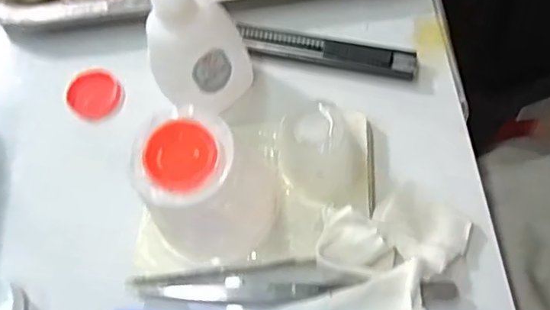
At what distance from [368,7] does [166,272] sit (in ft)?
0.57

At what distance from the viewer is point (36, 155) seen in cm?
29.9

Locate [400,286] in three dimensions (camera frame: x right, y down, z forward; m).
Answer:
(0.053, 0.055, 0.236)

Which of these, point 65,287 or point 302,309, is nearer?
point 302,309

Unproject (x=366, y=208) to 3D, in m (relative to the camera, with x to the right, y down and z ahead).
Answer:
(0.042, 0.024, 0.257)

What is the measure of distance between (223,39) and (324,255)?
4.19 inches

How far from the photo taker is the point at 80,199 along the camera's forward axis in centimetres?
29.0

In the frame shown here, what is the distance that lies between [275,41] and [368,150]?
0.256ft

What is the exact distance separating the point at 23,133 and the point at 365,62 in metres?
0.18

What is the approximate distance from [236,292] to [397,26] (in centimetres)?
16.3

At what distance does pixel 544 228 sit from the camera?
1.195ft

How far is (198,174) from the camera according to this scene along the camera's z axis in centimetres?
21.1

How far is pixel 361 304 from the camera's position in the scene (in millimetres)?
236

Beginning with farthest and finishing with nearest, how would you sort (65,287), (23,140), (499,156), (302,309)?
(499,156) > (23,140) > (65,287) > (302,309)

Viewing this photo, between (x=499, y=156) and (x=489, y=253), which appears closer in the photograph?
(x=489, y=253)

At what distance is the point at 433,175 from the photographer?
0.885 feet

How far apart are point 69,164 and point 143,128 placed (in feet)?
0.13

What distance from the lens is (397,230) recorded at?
0.24 m

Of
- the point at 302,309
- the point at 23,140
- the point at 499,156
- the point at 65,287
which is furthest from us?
the point at 499,156

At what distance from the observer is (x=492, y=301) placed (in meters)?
0.24

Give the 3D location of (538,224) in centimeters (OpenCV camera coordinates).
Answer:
(17.7, 4.7, 36.7)

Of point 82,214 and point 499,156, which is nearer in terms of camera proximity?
point 82,214

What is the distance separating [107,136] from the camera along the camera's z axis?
30.0cm
